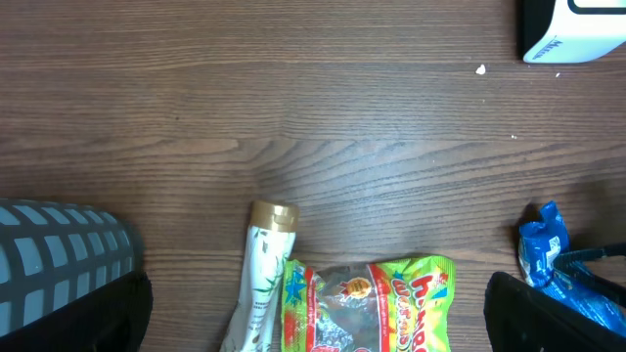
the packet near <366, 307> depth: 30.5 cm
the gold cap depth: 30.3 cm
the gold cap grip opening: 2.6 cm
real length of the gold cap: 4.6 cm
